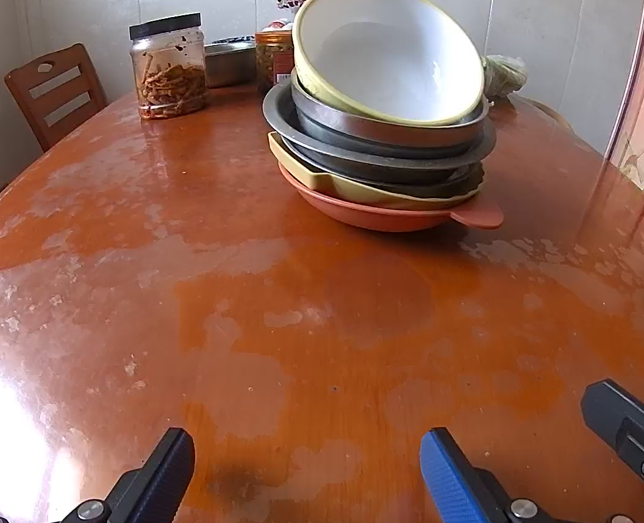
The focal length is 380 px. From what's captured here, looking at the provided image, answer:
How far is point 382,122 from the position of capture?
0.557ft

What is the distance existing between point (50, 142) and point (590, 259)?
122.8 cm

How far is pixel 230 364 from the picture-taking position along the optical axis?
148mm

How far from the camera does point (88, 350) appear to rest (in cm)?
14.9

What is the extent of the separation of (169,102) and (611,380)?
498mm

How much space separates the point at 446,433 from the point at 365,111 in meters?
0.147

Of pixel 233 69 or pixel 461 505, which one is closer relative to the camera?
pixel 461 505

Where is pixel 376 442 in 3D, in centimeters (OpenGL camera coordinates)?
(2.1, -6.5, -12.4)

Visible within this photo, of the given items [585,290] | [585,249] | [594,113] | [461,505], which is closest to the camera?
[461,505]

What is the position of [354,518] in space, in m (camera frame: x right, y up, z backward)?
(0.011, -0.083, -0.101)

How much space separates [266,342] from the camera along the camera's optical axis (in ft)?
0.521

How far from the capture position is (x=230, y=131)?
371 millimetres

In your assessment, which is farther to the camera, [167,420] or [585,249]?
[585,249]

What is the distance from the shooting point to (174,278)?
0.189m

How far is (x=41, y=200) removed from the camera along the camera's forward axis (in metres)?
0.276

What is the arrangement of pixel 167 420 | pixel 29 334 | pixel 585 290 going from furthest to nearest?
pixel 585 290 > pixel 29 334 > pixel 167 420

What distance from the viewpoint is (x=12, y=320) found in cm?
16.1

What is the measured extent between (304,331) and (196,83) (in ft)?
1.328

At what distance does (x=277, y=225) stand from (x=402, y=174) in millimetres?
83

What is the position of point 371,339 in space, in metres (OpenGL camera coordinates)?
(0.022, -0.034, -0.162)

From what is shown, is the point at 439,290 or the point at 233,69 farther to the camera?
the point at 233,69

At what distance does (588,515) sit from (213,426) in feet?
0.516

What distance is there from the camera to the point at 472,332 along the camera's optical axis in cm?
16.8
